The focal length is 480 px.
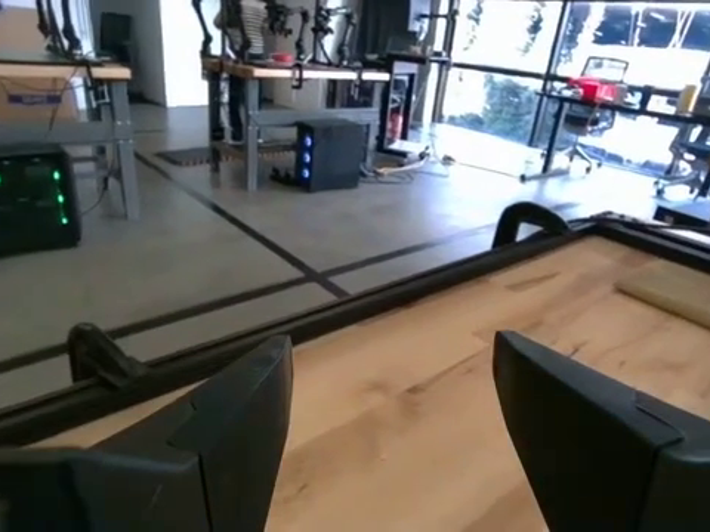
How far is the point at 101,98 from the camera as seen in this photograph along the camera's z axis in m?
2.398

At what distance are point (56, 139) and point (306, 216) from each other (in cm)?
136.4

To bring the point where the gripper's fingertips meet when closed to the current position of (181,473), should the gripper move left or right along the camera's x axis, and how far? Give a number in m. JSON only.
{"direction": "left", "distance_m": 0.027}

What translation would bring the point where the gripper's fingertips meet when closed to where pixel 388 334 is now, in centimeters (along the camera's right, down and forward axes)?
(2.2, 4.3, 33.2)

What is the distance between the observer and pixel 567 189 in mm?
3622

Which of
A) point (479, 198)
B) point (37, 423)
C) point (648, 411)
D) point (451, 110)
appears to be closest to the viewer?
point (648, 411)

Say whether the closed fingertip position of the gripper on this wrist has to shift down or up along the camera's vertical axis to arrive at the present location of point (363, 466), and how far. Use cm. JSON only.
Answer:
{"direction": "down", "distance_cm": 10.6}

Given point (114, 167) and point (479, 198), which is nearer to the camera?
point (114, 167)

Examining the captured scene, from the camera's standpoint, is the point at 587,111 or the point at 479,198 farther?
the point at 587,111

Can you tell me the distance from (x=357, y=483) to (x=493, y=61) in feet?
16.213

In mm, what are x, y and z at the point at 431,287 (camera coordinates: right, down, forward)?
(82, 24, 523)

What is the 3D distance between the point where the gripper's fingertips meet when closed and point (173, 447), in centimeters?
6.0

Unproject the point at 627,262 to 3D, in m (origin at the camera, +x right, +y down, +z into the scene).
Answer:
(0.376, -0.005, 0.664)

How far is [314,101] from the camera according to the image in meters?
3.420

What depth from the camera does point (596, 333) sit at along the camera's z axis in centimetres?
48.3

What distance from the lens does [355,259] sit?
2.465 meters

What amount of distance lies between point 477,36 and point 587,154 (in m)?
1.551

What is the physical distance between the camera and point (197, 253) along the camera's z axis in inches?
92.87

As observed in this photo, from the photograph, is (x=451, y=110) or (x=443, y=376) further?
(x=451, y=110)

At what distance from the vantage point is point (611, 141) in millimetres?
4084

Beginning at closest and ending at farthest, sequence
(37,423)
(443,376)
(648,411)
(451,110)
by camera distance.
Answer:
(648,411)
(37,423)
(443,376)
(451,110)

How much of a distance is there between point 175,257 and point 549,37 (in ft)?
12.354

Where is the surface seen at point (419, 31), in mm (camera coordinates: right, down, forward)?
(505, -1851, 3800)

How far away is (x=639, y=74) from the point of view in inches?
153.82

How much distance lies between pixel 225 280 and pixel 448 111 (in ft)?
12.081

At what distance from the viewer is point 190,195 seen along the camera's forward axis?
3.108m

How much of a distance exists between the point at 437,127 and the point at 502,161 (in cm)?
102.8
